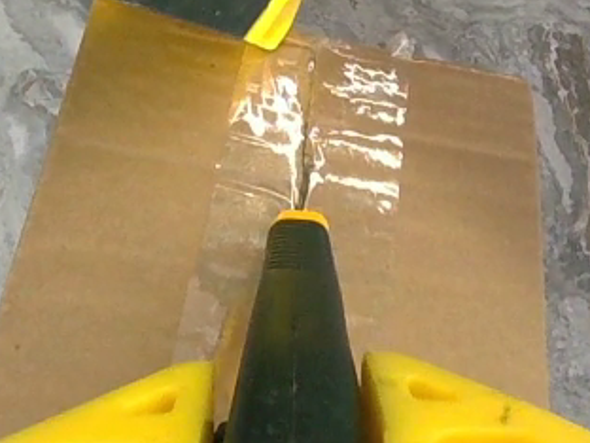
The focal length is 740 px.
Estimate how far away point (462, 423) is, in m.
0.070
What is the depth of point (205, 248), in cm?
17.8
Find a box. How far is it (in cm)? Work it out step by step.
Location: (191, 135)
Edges: (24, 225), (536, 197)
Size in pixels = sqrt((536 - 24)^2 + (225 - 197)^2) = 513 px
True size: about 13.0 cm
Distance = focal length * true size / size in pixels = 740 * 13.0 / 513 = 18.8 cm
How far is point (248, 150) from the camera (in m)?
0.193
